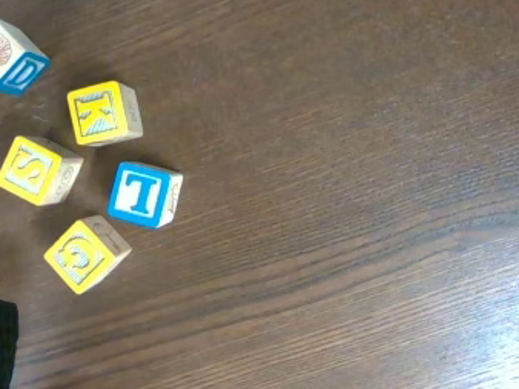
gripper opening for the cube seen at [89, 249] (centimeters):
4
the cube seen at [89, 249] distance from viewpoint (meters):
0.27
